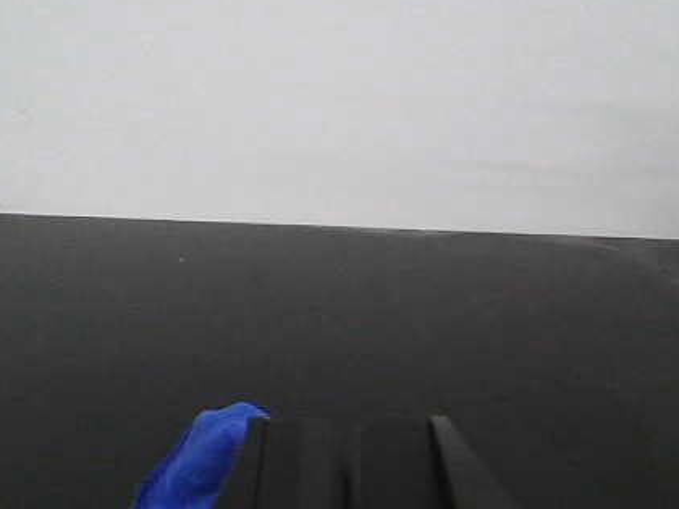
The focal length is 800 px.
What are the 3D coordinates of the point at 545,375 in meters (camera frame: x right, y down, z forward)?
(0.151, 0.089, 0.588)

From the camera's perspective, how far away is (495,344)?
631mm

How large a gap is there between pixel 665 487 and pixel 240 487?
428 millimetres

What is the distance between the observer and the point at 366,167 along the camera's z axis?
869 mm

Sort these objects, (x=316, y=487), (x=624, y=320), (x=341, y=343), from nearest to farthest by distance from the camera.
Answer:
1. (x=316, y=487)
2. (x=341, y=343)
3. (x=624, y=320)

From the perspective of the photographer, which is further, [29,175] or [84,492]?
[29,175]

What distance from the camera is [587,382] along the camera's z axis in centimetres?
58.0

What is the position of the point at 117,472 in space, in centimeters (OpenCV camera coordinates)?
(-12.3, 12.1, 44.8)

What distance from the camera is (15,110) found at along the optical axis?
2.751 feet

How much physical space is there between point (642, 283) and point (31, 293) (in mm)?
560

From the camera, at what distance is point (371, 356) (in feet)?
1.971

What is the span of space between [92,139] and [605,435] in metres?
0.595

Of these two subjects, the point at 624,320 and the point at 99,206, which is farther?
the point at 99,206

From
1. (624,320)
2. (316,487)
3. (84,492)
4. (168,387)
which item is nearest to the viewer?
(316,487)

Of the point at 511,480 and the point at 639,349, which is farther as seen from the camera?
the point at 639,349

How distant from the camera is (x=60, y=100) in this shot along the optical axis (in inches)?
32.84

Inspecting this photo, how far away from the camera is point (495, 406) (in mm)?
541

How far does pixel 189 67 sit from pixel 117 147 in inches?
4.68

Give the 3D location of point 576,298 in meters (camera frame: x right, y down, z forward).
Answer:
(0.216, 0.040, 0.735)

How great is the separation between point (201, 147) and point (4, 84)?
8.06 inches

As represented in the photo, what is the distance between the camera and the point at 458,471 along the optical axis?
0.100 m

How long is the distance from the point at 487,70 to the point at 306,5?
0.642 ft

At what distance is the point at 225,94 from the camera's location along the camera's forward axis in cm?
83.3
